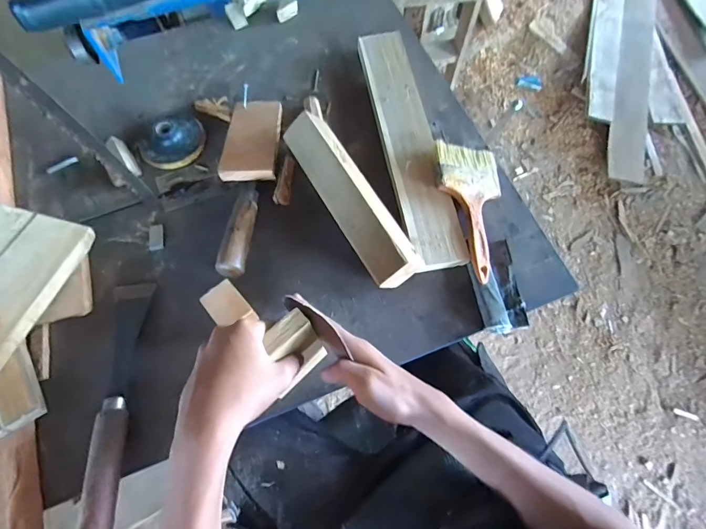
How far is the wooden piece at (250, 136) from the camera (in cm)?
52.9
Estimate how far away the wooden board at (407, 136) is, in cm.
52.8
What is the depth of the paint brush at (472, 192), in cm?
48.0
